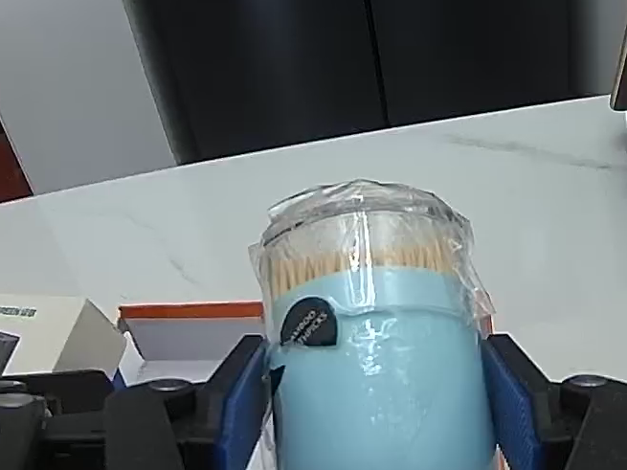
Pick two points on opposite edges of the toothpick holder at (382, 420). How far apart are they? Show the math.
Actual size: about 3.6 cm
Edges: (275, 374), (481, 350)
Size in pixels = sqrt((481 - 275)^2 + (374 - 350)^2) = 207 px
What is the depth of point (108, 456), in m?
0.07
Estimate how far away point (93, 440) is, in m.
0.09
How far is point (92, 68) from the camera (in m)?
1.31
